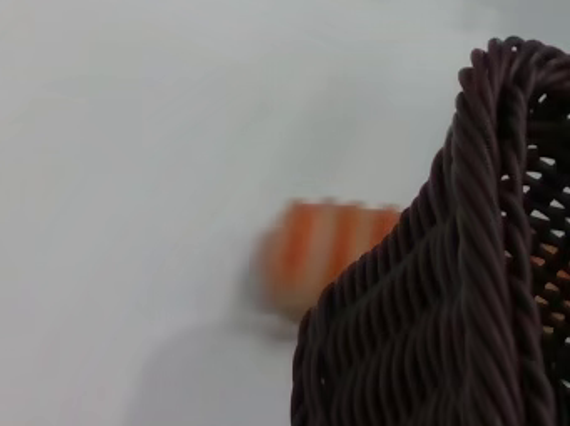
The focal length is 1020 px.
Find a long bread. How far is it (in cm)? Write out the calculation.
Location: (325, 249)
Edges: (259, 296), (354, 202)
Size in the image = √((354 - 259)² + (296 - 202)²) = 134 px
Physical size ≈ 6.8 cm
Distance = focal length · physical size / size in the image = 1020 · 6.8 / 134 = 51.8 cm
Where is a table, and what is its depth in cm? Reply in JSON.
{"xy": [50, 166], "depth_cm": 55.9}
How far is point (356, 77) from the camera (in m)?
0.626
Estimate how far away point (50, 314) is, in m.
0.501
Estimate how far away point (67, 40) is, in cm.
63.1
